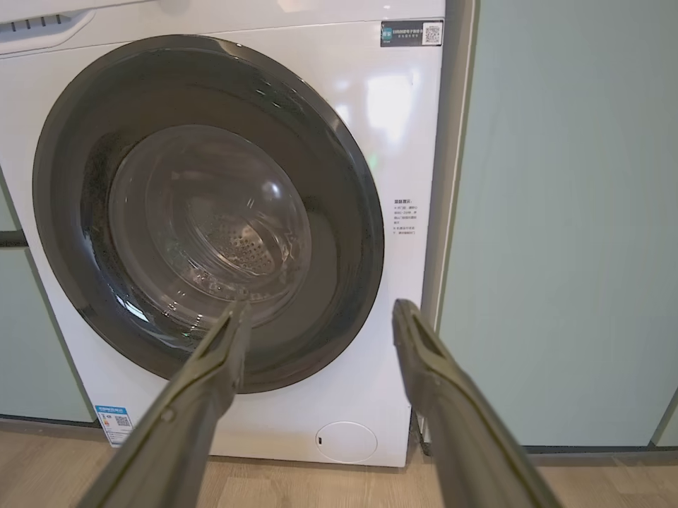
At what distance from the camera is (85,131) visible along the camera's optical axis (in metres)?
0.416

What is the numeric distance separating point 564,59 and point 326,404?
23.79 inches

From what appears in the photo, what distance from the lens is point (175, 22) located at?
39.4 cm

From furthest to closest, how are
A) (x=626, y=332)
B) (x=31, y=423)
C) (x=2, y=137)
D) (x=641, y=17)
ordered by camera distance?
(x=31, y=423)
(x=626, y=332)
(x=2, y=137)
(x=641, y=17)

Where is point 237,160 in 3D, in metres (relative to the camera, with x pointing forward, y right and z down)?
(0.461, -0.138, -0.126)

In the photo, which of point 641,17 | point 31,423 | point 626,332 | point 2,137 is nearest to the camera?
point 641,17

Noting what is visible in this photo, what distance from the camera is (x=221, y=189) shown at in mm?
485

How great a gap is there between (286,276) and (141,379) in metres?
0.345

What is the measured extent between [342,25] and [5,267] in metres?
0.649

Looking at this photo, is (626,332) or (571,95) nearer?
(571,95)

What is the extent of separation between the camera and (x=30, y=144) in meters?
0.449

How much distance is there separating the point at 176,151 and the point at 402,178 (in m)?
0.307

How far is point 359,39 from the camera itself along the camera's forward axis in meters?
0.405

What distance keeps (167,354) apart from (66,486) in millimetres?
404

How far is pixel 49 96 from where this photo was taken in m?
0.426

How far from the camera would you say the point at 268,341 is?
0.535 m

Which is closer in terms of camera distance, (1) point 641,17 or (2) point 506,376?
(1) point 641,17

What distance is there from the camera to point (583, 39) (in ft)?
1.359

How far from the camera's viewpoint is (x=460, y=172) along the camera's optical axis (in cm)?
47.2

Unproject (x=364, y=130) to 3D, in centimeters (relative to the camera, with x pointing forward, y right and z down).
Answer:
(43.9, 3.1, -15.4)

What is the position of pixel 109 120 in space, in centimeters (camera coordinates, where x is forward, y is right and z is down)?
(41.3, -28.9, -16.8)

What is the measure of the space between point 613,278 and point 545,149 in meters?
0.234

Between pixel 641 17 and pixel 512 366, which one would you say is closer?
pixel 641 17
